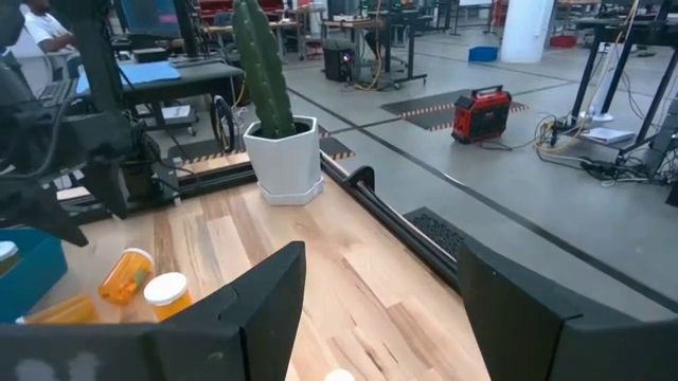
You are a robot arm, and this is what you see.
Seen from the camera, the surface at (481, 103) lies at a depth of ten feet.
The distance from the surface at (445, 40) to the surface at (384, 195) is seventeen feet.
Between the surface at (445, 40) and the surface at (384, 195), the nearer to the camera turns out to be the surface at (384, 195).
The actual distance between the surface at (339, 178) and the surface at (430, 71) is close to seventeen feet.
